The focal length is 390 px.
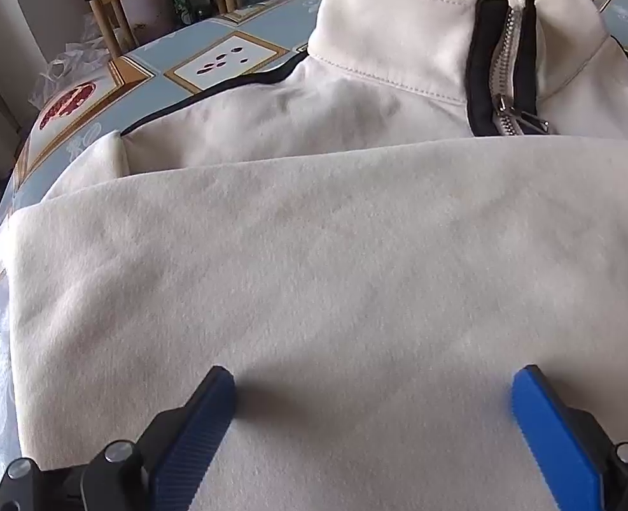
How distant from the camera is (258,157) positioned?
161 mm

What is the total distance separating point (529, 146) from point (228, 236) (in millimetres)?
126

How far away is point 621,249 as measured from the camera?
0.114 meters

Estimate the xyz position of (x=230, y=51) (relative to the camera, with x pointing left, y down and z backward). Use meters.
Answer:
(0.062, -0.142, -0.245)

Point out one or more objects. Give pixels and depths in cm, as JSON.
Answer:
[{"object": "patterned tabletop", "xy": [217, 59], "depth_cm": 24.2}, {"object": "metal zipper", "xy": [504, 87], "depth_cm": 16.1}, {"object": "jacket", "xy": [369, 250], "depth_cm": 13.3}]

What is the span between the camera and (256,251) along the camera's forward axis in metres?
0.139

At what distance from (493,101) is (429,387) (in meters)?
0.137

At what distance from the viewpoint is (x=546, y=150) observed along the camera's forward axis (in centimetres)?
13.9

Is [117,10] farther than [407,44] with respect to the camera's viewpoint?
Yes

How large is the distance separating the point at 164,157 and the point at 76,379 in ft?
0.343

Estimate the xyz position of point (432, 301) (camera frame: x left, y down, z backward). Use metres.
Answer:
(-0.036, 0.014, -0.116)

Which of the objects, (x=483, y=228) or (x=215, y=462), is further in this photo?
(x=483, y=228)

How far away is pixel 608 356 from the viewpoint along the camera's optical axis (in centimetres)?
9.8

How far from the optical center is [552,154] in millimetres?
137

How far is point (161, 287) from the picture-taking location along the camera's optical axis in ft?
0.436

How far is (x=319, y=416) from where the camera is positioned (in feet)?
0.343

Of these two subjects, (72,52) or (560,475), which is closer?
(560,475)

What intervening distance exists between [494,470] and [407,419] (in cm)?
3.0
